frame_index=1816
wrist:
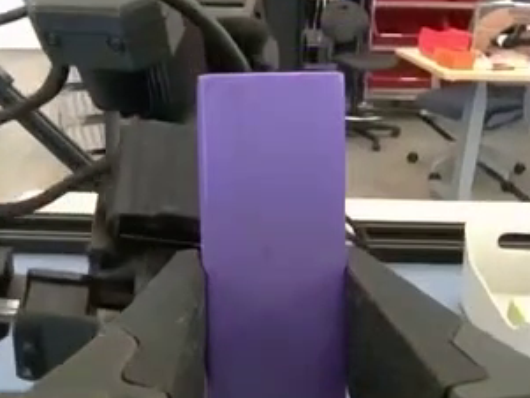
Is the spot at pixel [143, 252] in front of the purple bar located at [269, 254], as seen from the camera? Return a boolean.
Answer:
false
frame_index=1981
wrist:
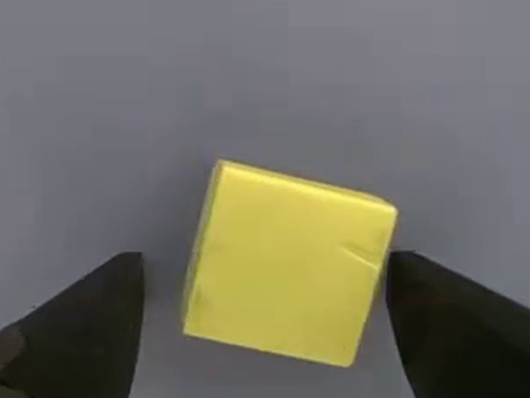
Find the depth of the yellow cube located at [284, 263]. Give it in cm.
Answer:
9.0 centimetres
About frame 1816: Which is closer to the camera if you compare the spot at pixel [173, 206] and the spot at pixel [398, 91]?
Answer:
the spot at pixel [173, 206]
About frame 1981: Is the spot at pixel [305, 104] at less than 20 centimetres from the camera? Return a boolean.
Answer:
true
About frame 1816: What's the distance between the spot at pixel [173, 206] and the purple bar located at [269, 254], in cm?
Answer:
12.6 centimetres
